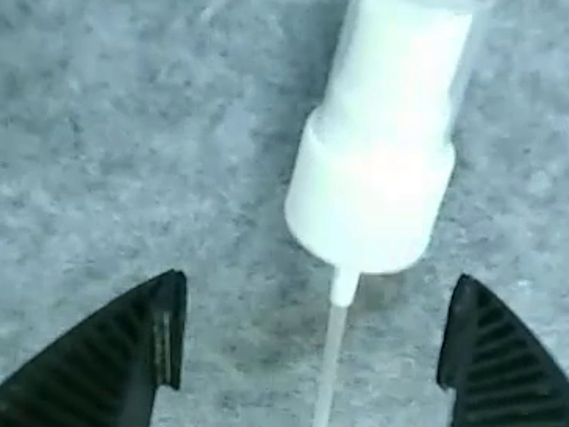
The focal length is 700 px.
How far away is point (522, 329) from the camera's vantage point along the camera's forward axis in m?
0.114

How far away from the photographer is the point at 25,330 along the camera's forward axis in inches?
6.07

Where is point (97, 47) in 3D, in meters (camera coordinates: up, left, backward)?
(0.026, 0.029, -0.106)

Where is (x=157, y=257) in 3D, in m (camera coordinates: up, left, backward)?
(-0.009, 0.025, -0.137)

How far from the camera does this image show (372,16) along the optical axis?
0.091 m

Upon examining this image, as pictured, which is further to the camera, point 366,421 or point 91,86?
point 366,421

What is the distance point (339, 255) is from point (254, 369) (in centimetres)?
6.2

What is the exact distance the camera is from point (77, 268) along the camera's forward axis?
0.140m

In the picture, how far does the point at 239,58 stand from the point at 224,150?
1.8 cm

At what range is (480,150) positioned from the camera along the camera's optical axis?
11.7 cm

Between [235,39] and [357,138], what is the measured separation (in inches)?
0.95

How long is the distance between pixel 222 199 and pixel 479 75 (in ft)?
0.158

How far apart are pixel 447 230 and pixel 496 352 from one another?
26 millimetres

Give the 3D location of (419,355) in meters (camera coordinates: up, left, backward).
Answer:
(-0.030, -0.029, -0.155)

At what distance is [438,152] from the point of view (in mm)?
102

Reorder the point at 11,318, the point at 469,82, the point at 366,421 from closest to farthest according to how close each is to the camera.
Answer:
the point at 469,82
the point at 11,318
the point at 366,421

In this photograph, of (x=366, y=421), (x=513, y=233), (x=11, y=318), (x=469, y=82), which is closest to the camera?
(x=469, y=82)

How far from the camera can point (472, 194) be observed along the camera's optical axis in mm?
123

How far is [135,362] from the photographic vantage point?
3.91 inches

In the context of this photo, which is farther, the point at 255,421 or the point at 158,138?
the point at 255,421

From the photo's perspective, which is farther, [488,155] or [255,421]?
[255,421]

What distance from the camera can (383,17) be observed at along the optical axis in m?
0.091

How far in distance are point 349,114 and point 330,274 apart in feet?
0.156
